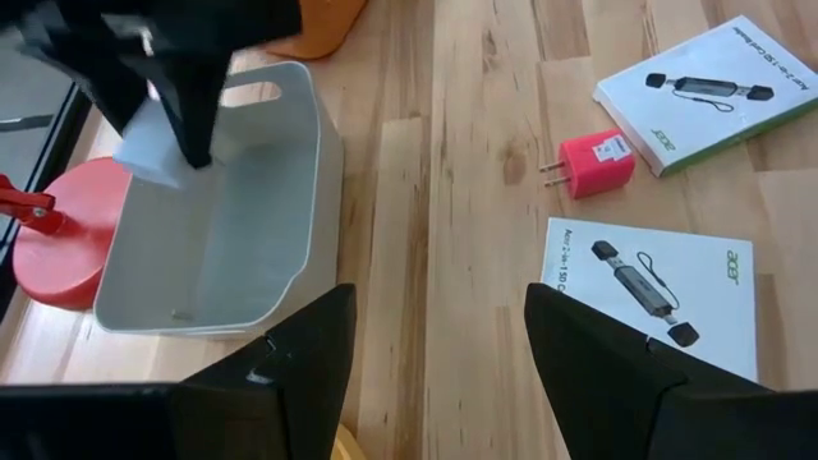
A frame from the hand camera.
How far must I translate sideways so my jaws align with the white box at (703, 263), in cm?
=> Just about 16.6 centimeters right.
Along the approach direction, how far must the gripper still advance to reach the orange bin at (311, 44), in cm?
=> Estimated 34.0 centimeters.
Where does the orange bin sit laterally compared with the fingertips, in cm?
=> It's 10.9 centimeters left.
distance camera the white box at (703, 263)
Report lengths in cm.
=> Depth: 24.8 centimeters.
Based on the wrist camera, what up or down move of the end effector aligns it with the orange bin, in cm?
=> Nudge it 9.2 centimeters up.
